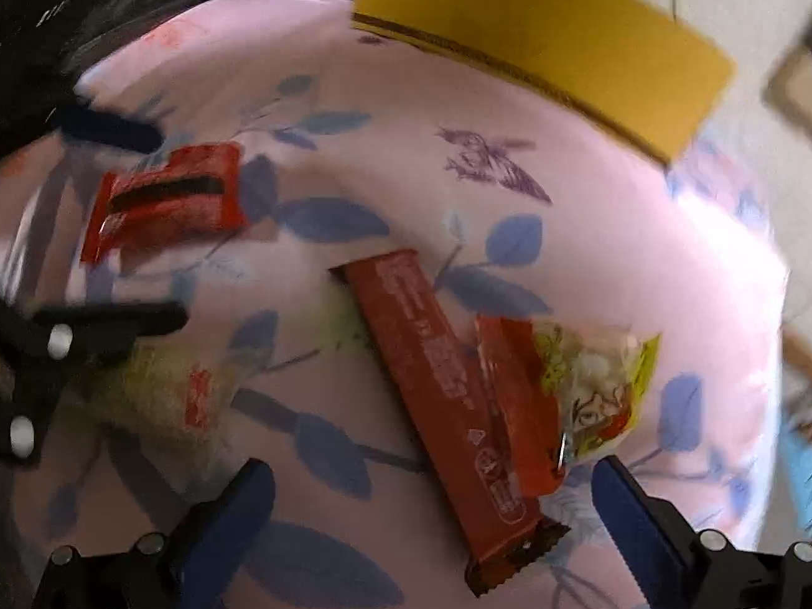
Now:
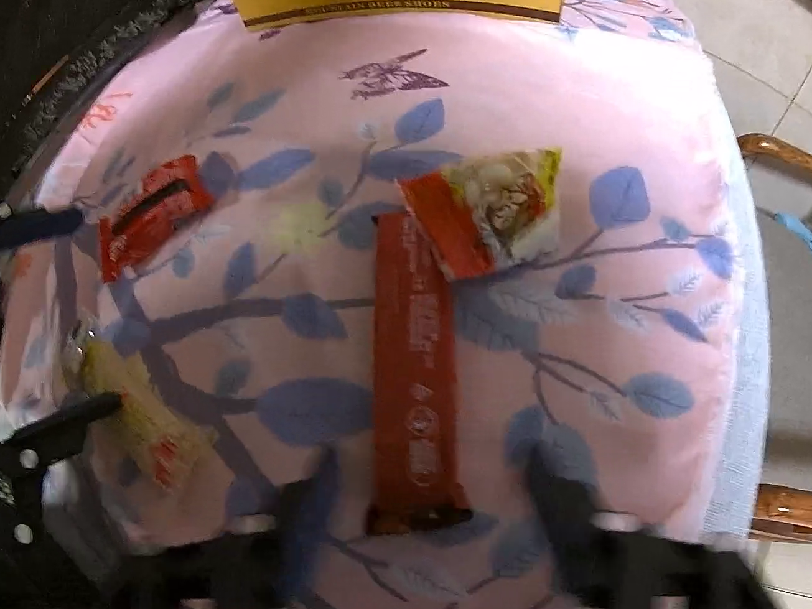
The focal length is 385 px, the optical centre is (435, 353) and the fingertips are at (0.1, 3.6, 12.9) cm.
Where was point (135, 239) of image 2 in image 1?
[135, 229]
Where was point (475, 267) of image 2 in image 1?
[541, 478]
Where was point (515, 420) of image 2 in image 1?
out of view
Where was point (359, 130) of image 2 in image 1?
[447, 219]
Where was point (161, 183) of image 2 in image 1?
[189, 170]
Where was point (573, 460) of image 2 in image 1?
out of view
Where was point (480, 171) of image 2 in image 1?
[578, 356]
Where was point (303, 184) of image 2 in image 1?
[362, 262]
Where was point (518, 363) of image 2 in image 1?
[544, 579]
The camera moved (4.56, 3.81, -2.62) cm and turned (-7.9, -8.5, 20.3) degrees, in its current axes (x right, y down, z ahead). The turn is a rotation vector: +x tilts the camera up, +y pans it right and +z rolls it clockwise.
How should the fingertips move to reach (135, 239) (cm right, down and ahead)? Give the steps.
Match in image 1: (135, 229)
Lens distortion: too large to triangulate
Depth by eye ≈ 16.1 cm
Right of the camera ≈ -17.0 cm
Down from the camera ≈ -6.5 cm
Offset = (right, down, depth) − fingertips = (-17.0, -6.5, 16.1) − (0.1, 3.6, 12.9) = (-17.1, -10.1, 3.2) cm
Between the fingers? no
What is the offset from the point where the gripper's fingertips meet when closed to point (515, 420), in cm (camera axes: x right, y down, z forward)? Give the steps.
Match in image 1: out of view, so can't triangulate
Depth by eye ≈ 13.2 cm
Right of the camera = (x − centre x) × depth ÷ focal length = (515 − 435) × 13.2 ÷ 385 = 2.7 cm
Down from the camera = (y − centre y) × depth ÷ focal length = (420 − 353) × 13.2 ÷ 385 = 2.3 cm
Offset = (right, down, depth) − fingertips = (2.7, 2.3, 13.2) − (0.1, 3.6, 12.9) = (2.6, -1.3, 0.3) cm
Between the fingers? maybe
